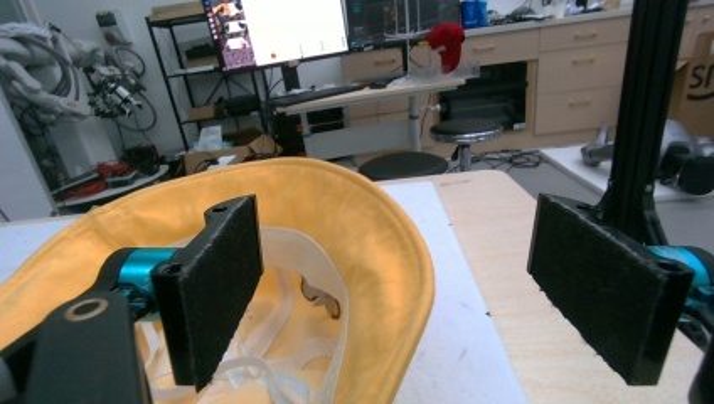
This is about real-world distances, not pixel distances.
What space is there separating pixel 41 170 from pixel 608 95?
12.653 feet

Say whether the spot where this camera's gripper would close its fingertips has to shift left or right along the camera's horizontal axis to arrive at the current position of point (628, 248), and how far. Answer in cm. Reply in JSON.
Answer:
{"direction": "right", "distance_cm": 4.2}

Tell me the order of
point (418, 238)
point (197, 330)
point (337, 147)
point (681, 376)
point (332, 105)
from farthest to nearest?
point (337, 147) > point (332, 105) > point (681, 376) > point (418, 238) > point (197, 330)

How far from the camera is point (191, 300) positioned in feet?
0.222

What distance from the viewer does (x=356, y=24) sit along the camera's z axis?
1.789 metres

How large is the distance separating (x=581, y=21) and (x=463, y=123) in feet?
4.823

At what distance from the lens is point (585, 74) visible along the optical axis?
2.519 meters

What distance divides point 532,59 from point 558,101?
35.7 centimetres

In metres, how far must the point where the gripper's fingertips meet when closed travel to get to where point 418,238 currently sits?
0.030

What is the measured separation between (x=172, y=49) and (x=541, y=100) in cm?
306.9

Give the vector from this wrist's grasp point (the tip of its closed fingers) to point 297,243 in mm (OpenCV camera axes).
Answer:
(-42, 14, 91)

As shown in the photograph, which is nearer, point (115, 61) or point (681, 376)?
point (681, 376)

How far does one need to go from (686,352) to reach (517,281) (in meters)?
0.101

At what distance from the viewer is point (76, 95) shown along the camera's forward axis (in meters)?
2.580

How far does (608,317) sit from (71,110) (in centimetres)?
323.6

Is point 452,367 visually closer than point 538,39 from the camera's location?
Yes

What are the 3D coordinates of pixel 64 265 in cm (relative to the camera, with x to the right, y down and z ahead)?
(-15.5, 3.3, 19.3)

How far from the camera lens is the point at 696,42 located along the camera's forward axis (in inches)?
82.00

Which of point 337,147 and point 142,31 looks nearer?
point 337,147

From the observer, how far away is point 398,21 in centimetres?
176.7

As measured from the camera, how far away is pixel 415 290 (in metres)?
0.121

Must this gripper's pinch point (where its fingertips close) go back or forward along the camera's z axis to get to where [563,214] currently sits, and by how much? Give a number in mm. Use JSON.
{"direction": "back", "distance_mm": 27}

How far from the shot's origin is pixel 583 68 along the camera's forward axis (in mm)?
2506

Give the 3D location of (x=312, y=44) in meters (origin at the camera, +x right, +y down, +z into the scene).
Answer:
(-0.210, -0.759, 1.751)

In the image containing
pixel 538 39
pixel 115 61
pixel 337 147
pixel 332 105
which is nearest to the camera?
pixel 332 105

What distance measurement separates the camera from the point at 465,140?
1556mm

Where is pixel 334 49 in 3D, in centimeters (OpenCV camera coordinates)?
(-10.6, -74.3, 176.9)
